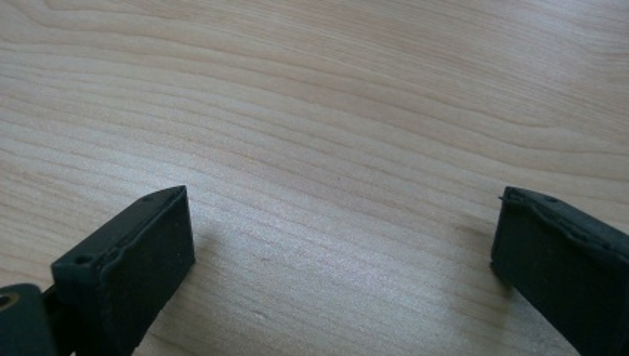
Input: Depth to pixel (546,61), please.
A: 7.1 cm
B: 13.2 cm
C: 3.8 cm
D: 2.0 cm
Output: B
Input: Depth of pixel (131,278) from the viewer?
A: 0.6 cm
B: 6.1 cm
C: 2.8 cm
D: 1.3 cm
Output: B
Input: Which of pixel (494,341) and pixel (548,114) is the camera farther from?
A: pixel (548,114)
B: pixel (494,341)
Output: A
